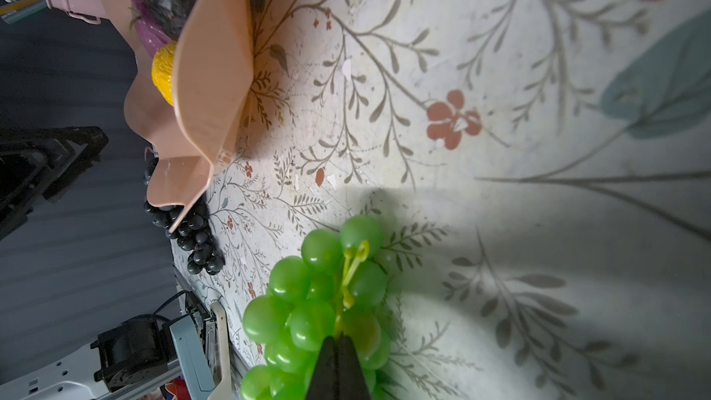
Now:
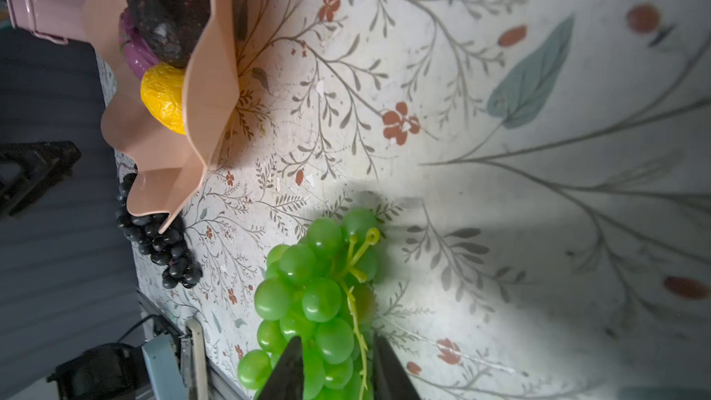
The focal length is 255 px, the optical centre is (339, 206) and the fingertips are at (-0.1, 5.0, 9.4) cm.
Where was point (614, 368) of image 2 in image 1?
out of view
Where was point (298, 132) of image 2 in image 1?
[319, 123]
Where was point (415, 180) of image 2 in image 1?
[468, 199]
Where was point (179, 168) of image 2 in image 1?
[197, 157]
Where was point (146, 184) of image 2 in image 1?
[170, 170]
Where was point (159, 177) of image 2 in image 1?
[183, 164]
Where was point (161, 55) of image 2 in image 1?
[169, 32]
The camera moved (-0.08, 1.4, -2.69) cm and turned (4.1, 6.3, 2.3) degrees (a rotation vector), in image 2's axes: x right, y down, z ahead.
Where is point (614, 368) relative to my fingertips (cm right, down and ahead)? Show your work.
In image 1: out of view, so can't triangulate
Depth by eye ≈ 8.4 cm
Right of the camera ≈ 9.1 cm
Down from the camera ≈ 5.0 cm
Offset = (right, down, depth) - fingertips = (9.1, 5.0, 8.4) - (-0.1, 5.0, 9.4) = (9.2, 0.0, -1.0) cm
Would the fingertips close on that exact spot? no
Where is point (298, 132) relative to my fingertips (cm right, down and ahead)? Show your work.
In image 1: (319, 123)
Lens distortion: small
With the camera's turn undone = (319, 123) rotated by (-4.1, -6.3, -2.3) degrees = (288, 143)
Parallax in y = 143 - 132 = 11 px
Pixels from centre = 143 - 206 = -63 px
Depth = (focal length × move down - pixels from centre × move ahead) / parallax = (255 × 1.4 - (-63) × (-2.69)) / 11 = (357 - 169.47) / 11 = 187.53 / 11 = 17.0 cm
Right of the camera ≈ -2.8 cm
Down from the camera ≈ -4.6 cm
Offset = (right, down, depth) - fingertips = (-2.8, -4.6, 17.0) - (-0.1, 5.0, 9.4) = (-2.7, -9.6, 7.6) cm
Would the fingertips close on that exact spot? no
